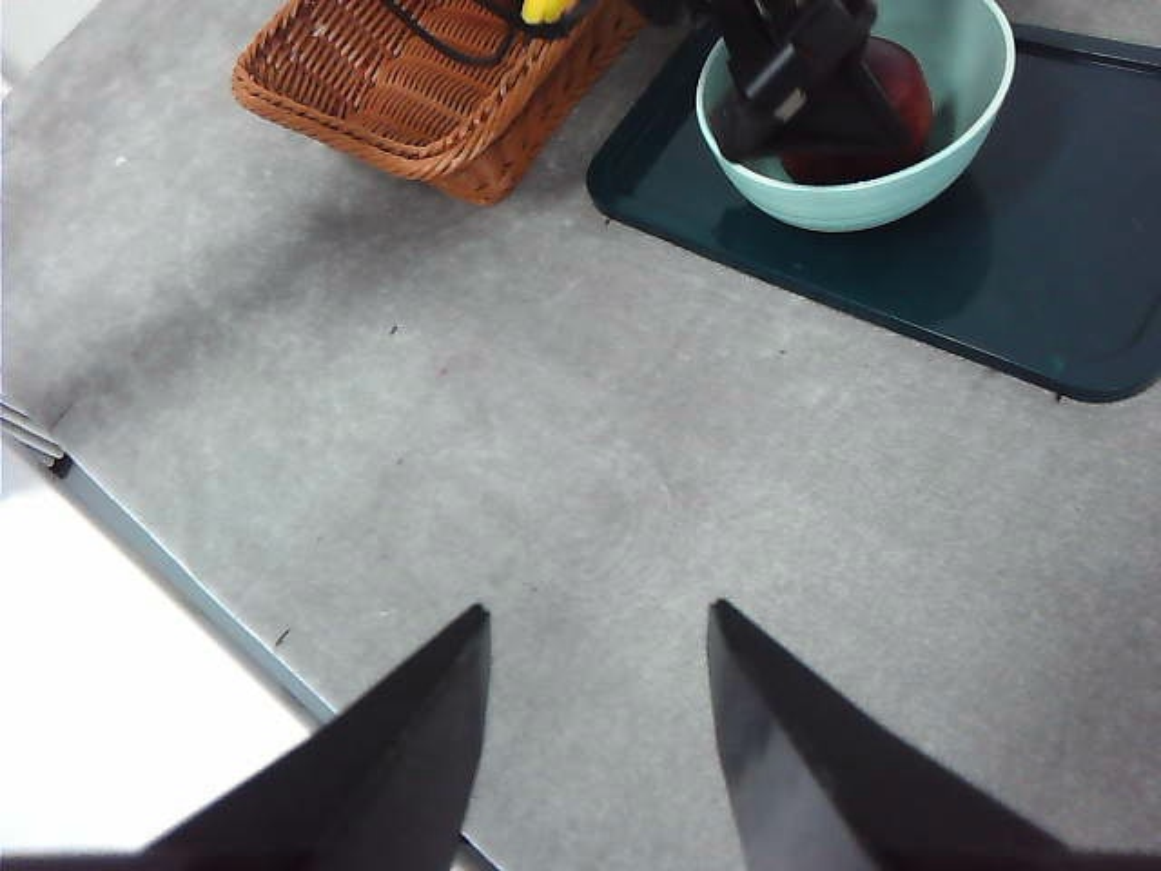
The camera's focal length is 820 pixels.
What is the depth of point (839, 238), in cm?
35.5
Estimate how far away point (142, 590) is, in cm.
39.4
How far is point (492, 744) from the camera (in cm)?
31.0
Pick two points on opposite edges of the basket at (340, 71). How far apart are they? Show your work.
Actual size ≈ 17.9 cm
Edge pixels: (240, 102), (575, 102)
Size in the image = 575 − 240 = 335 px
